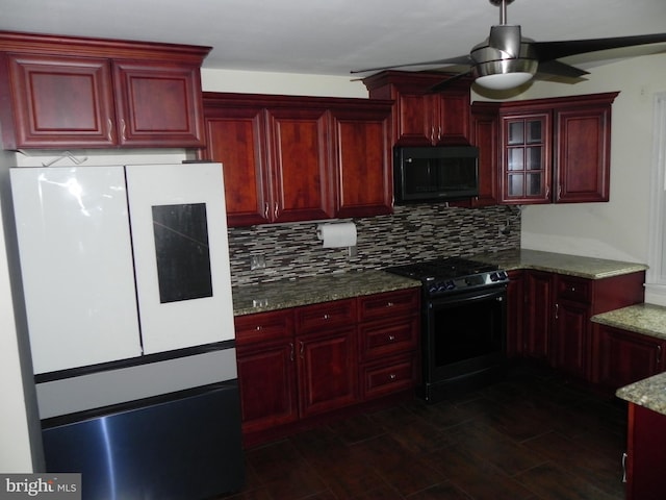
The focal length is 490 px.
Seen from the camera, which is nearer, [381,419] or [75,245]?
[75,245]

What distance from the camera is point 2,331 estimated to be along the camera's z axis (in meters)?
2.06

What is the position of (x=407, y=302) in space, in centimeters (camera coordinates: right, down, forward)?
(52, 37, 346)

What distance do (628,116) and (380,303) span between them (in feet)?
7.78

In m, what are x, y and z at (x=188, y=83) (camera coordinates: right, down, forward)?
(-0.78, -0.90, 2.66)

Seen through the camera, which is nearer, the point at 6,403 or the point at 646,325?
the point at 6,403

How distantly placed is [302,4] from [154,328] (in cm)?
166

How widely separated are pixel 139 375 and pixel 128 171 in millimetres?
991

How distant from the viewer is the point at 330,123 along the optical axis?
10.9 ft

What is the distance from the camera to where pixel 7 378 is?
6.83 feet

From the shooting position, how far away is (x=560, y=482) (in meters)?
2.61

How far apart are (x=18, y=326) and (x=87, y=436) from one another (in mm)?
621

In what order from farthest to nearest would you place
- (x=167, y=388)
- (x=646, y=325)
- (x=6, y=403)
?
(x=646, y=325), (x=167, y=388), (x=6, y=403)

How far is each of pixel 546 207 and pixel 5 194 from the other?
407cm

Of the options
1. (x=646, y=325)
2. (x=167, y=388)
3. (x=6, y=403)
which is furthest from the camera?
(x=646, y=325)

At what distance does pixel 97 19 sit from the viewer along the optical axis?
2.17m

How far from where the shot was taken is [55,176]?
218 cm

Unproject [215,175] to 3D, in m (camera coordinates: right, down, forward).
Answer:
(-0.60, -0.38, 2.51)

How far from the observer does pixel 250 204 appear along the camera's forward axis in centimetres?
313

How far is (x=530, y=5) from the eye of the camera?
225 cm

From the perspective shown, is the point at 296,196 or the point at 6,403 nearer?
the point at 6,403

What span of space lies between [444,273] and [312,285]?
980 mm

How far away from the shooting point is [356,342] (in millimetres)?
3318
